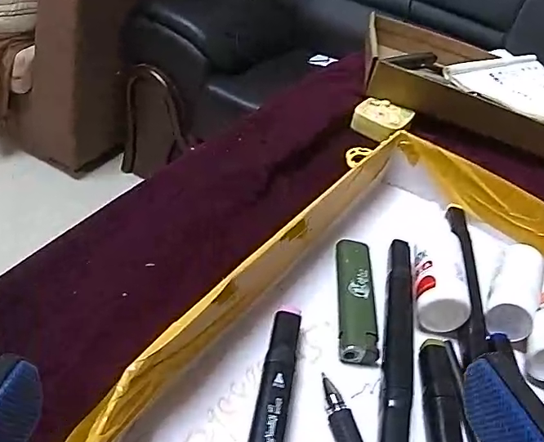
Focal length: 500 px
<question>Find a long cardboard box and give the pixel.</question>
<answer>x=484, y=109</answer>
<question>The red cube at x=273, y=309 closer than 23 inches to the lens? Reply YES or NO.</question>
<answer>I don't see the red cube anywhere in the frame.</answer>
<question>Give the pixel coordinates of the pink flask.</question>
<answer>I don't see any pink flask in this image.</answer>
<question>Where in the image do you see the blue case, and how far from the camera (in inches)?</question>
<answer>There isn't a blue case in this view.</answer>
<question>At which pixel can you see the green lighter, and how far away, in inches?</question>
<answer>x=355, y=301, 9.7 inches</answer>
